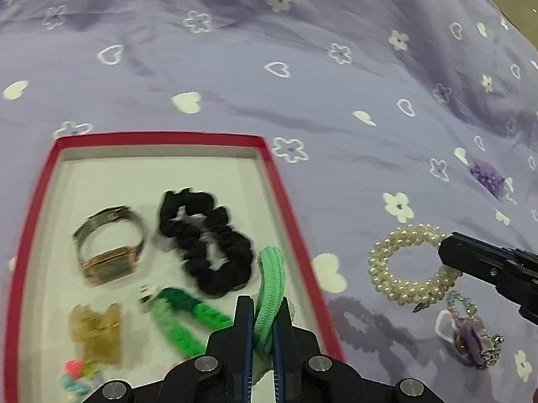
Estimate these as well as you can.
**Question:** Out of the shallow red-rimmed box at (x=162, y=144) and the black scrunchie at (x=232, y=275), which is closer in?
**Answer:** the black scrunchie

**Question:** Out of the lilac quilt at (x=307, y=31) and the red-rimmed white tray at (x=89, y=172), which is closer in?
**Answer:** the red-rimmed white tray

**Question:** Any idea how far the black scrunchie at (x=232, y=275) is from the shallow red-rimmed box at (x=162, y=144)?
**Answer:** 15 centimeters

**Question:** how long is the black scrunchie at (x=232, y=275)
**Answer:** 9 centimeters

**Question:** how far apart the lilac quilt at (x=307, y=31) and the red-rimmed white tray at (x=89, y=172)
**Answer:** 41 centimeters

